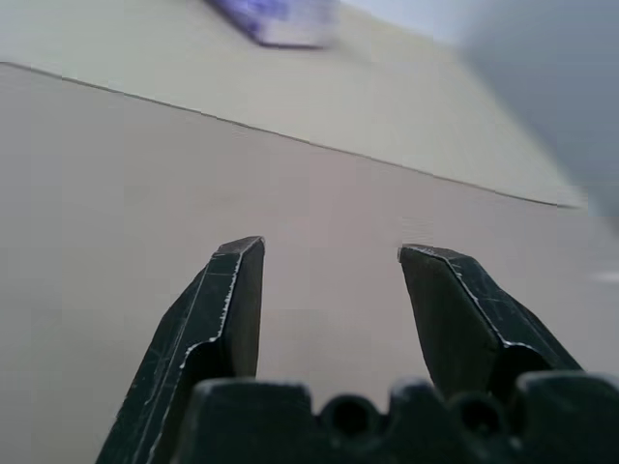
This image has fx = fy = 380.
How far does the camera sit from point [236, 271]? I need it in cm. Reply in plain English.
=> That's 7.3 centimeters.
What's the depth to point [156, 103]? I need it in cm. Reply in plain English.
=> It's 23.7 centimeters away.
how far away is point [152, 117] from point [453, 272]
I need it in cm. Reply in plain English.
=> My estimate is 20.7 centimeters.
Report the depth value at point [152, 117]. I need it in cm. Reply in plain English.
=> Its depth is about 22.6 centimeters.
